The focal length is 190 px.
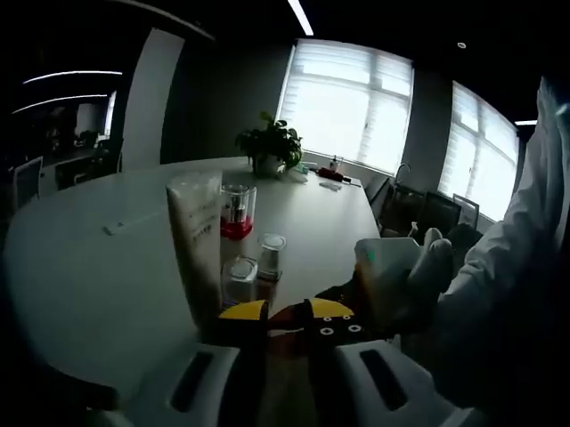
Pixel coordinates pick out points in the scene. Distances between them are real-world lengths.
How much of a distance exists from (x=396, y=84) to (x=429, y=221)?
183.3 cm

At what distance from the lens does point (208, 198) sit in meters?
0.131

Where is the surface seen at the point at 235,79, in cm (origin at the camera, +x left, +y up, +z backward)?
(81.6, 207.8, -228.3)

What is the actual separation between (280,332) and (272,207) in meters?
0.440

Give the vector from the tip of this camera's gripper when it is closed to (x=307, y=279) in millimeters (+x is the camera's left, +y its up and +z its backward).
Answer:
(-36, -65, -189)

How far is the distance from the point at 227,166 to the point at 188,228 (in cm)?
111.1

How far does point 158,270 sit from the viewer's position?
24.4 centimetres

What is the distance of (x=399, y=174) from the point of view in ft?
6.906

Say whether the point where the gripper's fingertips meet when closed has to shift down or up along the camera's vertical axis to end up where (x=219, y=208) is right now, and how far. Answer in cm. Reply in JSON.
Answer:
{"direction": "up", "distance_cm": 5.5}

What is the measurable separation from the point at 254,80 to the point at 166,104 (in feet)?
4.907

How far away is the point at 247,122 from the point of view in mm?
2473

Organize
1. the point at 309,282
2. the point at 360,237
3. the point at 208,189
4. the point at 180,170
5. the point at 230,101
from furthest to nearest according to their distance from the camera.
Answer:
the point at 230,101
the point at 180,170
the point at 360,237
the point at 309,282
the point at 208,189

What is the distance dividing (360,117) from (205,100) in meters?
2.332

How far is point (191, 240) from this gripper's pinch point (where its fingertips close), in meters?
0.072

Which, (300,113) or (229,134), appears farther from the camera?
(229,134)

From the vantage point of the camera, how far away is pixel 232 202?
17.3cm

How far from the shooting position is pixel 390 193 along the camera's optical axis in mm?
1899

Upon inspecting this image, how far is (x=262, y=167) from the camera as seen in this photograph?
1.015 m

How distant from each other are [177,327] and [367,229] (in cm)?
58.1

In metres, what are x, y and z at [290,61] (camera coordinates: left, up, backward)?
(-0.036, 2.254, -2.113)

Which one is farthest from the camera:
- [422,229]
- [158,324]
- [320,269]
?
[422,229]

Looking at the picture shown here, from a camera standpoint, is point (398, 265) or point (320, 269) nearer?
point (398, 265)

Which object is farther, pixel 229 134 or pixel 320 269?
pixel 229 134

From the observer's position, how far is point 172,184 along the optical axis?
0.308ft

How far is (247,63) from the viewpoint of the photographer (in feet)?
7.121

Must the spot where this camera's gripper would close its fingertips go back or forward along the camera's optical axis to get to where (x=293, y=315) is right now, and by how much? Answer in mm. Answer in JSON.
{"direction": "forward", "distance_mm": 64}

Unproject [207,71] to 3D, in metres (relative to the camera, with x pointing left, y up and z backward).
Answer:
(1.317, 2.306, -2.181)
